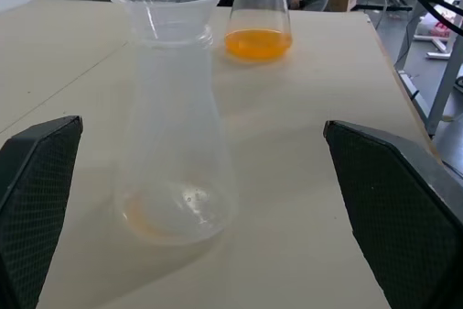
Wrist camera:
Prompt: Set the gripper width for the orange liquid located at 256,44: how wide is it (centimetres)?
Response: Approx. 4 centimetres

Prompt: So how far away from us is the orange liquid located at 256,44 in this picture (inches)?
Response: Approx. 17 inches

